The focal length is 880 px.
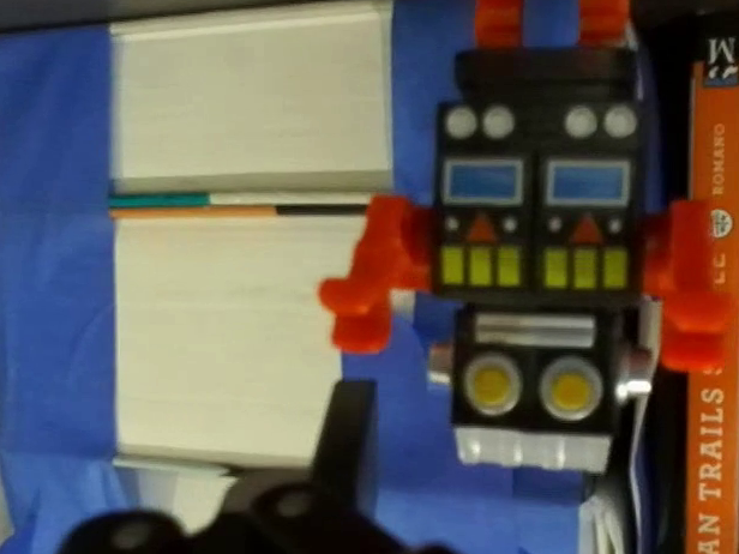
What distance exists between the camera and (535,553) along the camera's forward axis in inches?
8.49

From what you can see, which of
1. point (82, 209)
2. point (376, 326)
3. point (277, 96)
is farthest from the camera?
point (82, 209)

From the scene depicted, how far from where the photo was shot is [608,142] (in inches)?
5.23

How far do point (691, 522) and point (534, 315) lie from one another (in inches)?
5.32

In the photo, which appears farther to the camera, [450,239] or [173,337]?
[173,337]

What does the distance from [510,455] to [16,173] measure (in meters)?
0.190

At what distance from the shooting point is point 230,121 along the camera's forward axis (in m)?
0.242

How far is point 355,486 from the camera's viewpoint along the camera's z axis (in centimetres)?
12.4

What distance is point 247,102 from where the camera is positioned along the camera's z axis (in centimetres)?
23.9

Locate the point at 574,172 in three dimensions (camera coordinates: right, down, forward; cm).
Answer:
(3.1, -1.6, 13.2)

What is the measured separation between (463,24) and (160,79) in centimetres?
9.0

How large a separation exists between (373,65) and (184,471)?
0.410ft

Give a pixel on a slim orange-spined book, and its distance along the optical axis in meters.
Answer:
(720, 423), 0.234 meters

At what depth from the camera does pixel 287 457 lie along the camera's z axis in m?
0.241

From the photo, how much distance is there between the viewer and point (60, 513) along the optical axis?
27.9cm

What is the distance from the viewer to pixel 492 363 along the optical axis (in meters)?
0.141

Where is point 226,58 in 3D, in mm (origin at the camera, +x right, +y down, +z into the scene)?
(-37, -58, 241)

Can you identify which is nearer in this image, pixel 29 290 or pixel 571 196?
pixel 571 196
